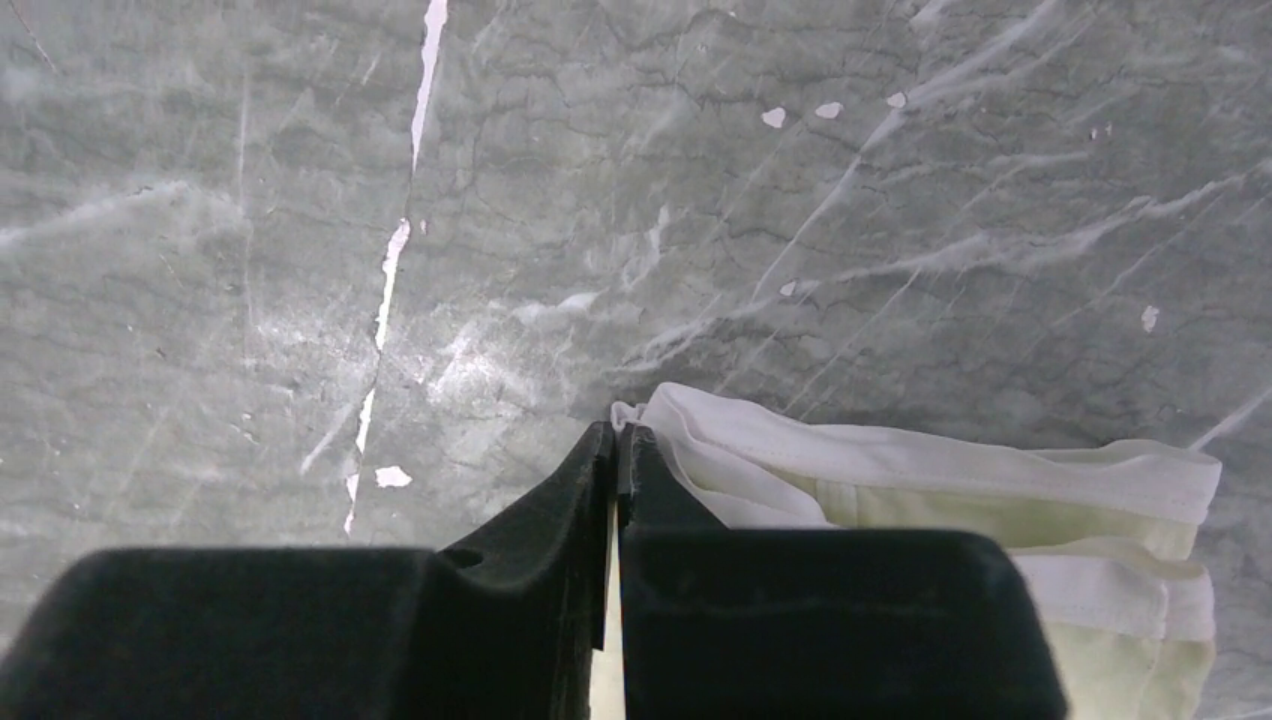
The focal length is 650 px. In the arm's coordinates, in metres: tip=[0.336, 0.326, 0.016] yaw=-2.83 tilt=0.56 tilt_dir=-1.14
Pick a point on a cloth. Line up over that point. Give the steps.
Cloth: at (1092, 513)
Spot straight below the gripper: (625, 429)
Gap right in the picture ≈ 0.111 m
Gap up in the picture ≈ -0.018 m
Picture right, in the arm's axes = (cos(yaw), sin(yaw)) = (cos(-2.83), sin(-2.83)) = (-0.952, -0.307)
Picture up, in the arm's axes = (-sin(yaw), cos(yaw)) = (0.307, -0.952)
Move = gap right · picture right + gap up · picture up = 0.111 · (-0.952, -0.307) + (-0.018) · (0.307, -0.952) = (-0.111, -0.017) m
Goal = tip + move = (0.336, 0.326) + (-0.111, -0.017) = (0.225, 0.309) m
Distance to move = √((-0.111)² + (-0.017)²) = 0.112 m
Lined up already (within 0.02 m)? 0.112 ≥ 0.02, so no
